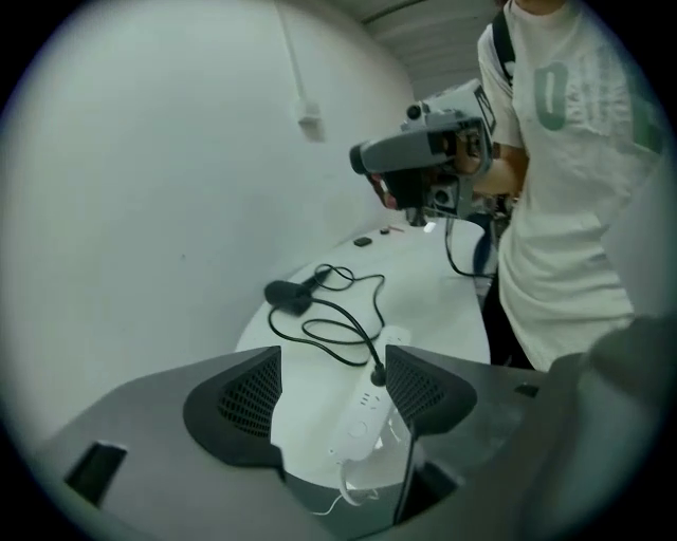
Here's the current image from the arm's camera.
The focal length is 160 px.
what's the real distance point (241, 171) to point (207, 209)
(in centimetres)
14.3 cm

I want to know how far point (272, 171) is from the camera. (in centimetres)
43.3 cm

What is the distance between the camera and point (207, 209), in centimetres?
32.5 cm

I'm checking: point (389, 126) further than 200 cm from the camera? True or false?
False

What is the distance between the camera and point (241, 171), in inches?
14.4 in

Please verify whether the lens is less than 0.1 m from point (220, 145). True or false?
False

